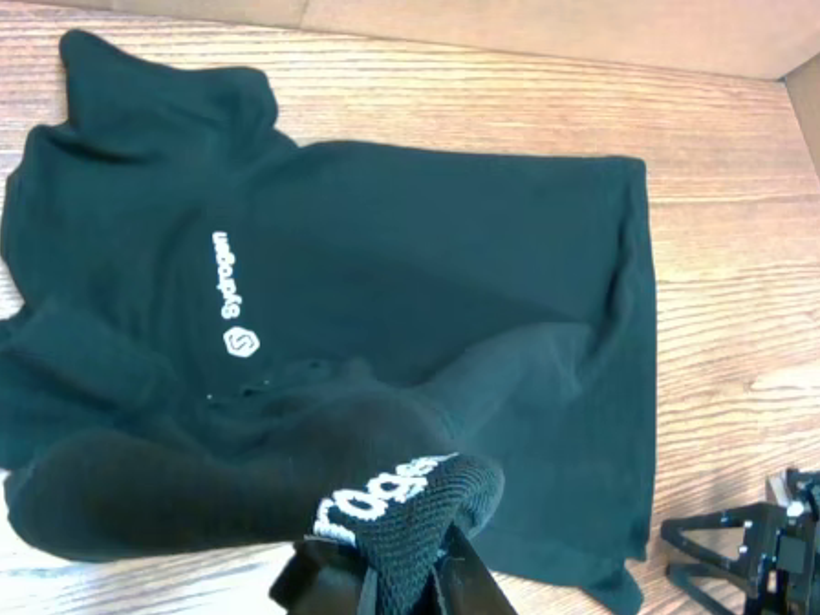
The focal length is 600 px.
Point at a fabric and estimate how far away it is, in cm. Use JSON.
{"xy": [326, 310], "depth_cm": 44.9}
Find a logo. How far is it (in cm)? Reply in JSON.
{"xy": [242, 339], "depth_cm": 41.8}
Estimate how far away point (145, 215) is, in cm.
41.0
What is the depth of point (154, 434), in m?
0.365
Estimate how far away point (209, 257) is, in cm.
42.2
